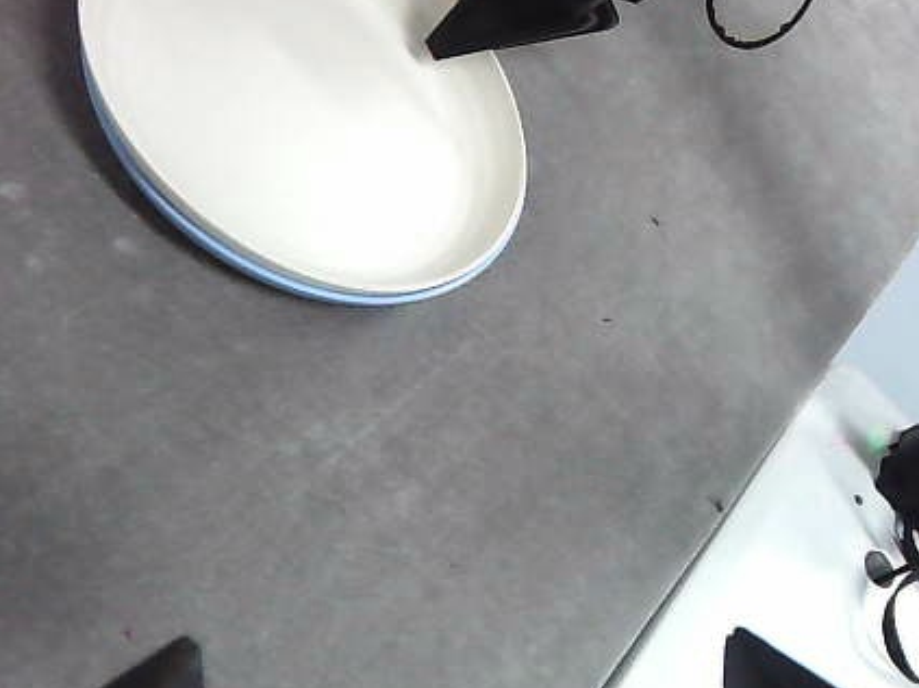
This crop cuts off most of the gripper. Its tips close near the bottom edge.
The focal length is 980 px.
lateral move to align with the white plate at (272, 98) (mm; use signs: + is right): -87
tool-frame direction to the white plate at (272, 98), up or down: up
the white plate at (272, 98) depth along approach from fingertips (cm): 36
